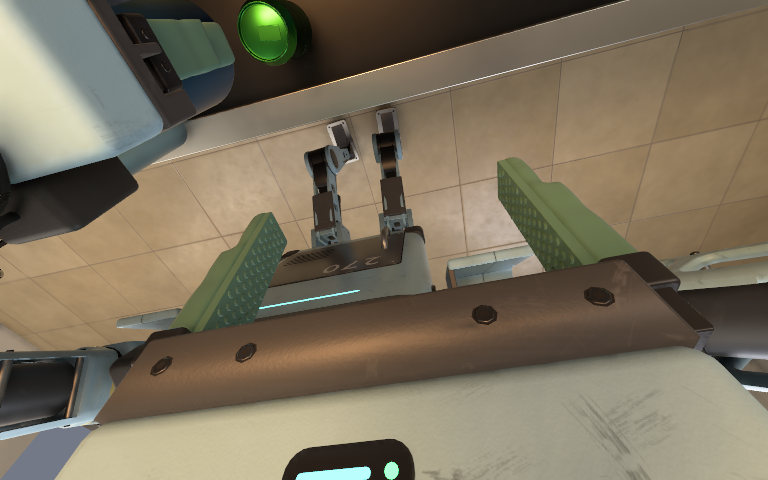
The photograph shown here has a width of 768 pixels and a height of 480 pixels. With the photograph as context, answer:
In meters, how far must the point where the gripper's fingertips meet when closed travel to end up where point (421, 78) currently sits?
0.38

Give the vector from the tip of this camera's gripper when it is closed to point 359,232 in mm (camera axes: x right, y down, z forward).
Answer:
(-139, -25, 1567)

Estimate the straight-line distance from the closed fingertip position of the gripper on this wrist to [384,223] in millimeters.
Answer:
700

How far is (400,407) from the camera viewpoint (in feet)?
0.16

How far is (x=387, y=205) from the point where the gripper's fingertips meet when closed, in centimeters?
71.5

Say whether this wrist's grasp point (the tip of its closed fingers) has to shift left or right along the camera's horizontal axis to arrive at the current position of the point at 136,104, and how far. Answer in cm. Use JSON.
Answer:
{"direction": "left", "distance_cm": 7.5}

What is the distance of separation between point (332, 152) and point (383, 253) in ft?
1.99

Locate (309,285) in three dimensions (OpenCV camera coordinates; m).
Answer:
(-0.105, 0.064, 0.428)

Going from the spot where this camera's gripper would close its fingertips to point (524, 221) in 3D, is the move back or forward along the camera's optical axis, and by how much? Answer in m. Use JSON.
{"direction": "back", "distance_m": 0.036}

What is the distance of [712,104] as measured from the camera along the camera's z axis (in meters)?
1.33

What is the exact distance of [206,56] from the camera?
5.80 inches

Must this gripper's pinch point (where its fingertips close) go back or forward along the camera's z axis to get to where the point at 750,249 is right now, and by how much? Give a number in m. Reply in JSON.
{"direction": "forward", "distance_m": 0.048}

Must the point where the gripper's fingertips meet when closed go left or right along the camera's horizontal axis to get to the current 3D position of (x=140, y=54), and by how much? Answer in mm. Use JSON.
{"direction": "left", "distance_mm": 79}

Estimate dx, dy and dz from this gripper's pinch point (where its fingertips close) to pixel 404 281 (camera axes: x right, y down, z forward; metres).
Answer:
(0.025, 0.067, 0.211)

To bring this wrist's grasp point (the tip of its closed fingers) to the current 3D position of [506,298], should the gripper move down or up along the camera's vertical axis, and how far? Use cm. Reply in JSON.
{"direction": "down", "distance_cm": 2.9}

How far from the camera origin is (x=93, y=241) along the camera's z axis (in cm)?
174.5

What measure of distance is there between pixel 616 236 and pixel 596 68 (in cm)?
158.4

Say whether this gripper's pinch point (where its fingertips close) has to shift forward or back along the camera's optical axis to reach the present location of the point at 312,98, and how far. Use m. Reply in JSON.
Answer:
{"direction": "forward", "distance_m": 0.314}

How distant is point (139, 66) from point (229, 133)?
1.479 feet

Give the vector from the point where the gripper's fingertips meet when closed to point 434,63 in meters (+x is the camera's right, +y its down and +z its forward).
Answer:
(0.073, -0.238, 0.287)
